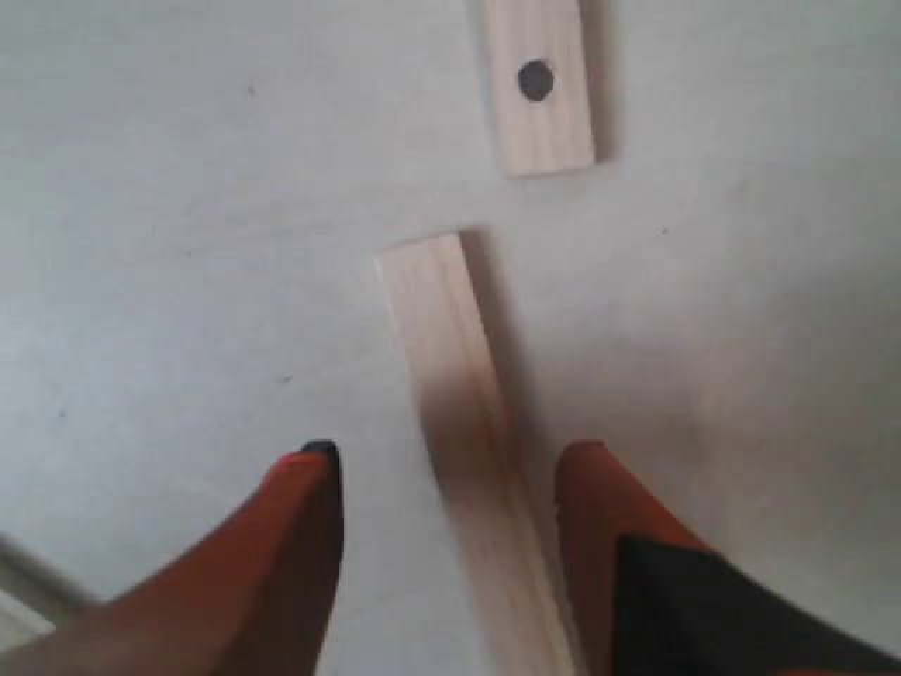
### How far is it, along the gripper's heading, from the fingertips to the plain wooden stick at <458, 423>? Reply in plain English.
The remaining forward travel before the fingers are even with the plain wooden stick at <458, 423> is 2.2 centimetres.

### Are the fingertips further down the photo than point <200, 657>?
No.

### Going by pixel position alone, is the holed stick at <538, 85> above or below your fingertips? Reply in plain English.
In the frame, the holed stick at <538, 85> is above the fingertips.

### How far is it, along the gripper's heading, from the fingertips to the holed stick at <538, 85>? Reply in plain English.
The remaining forward travel before the fingers are even with the holed stick at <538, 85> is 3.4 centimetres.

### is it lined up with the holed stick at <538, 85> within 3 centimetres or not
no

